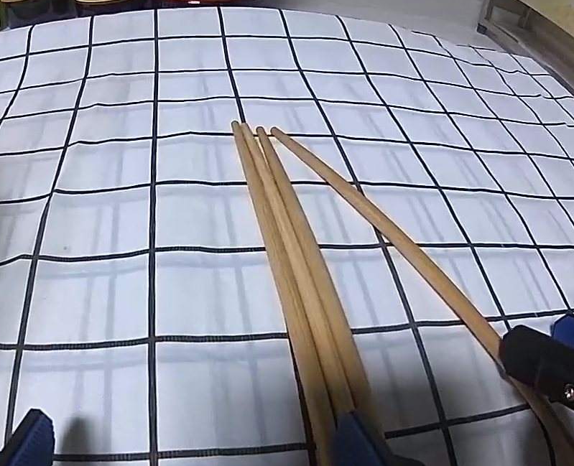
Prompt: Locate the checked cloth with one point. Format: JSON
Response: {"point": [123, 249]}

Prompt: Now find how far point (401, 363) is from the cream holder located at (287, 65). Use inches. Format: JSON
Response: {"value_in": null}

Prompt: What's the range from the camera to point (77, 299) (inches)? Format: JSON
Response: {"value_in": 5.6}

